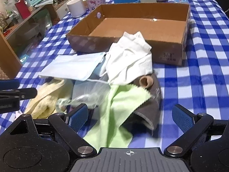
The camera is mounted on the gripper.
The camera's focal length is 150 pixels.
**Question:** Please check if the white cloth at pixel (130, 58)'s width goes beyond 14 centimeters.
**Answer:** no

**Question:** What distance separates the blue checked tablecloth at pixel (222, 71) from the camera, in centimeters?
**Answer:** 30.3 centimeters

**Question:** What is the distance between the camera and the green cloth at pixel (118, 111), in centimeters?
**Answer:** 23.5 centimeters

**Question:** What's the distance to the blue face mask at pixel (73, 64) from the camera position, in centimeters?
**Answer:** 33.6 centimeters

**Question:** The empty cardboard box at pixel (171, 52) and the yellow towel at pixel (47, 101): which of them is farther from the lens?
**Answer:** the empty cardboard box

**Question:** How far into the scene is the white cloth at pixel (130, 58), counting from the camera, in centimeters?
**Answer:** 30.9 centimeters

